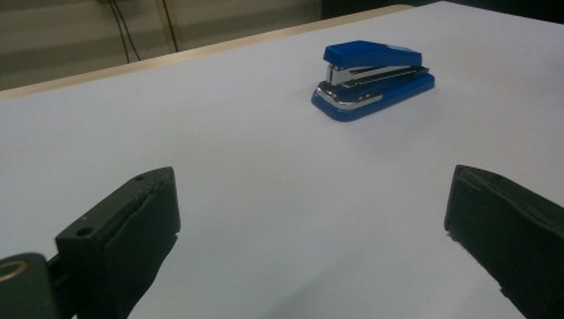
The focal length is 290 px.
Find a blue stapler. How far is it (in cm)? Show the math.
Location: (377, 72)
Edges: (313, 94), (418, 52)
Size in pixels = sqrt((418 - 313)**2 + (94 - 52)**2) = 113 px
Actual size ~ 11.3 cm
Distance from the camera = focal length * actual size / size in pixels = 290 * 11.3 / 113 = 29.0 cm
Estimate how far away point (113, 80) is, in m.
0.347
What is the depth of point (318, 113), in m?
0.278
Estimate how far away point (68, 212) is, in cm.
19.4
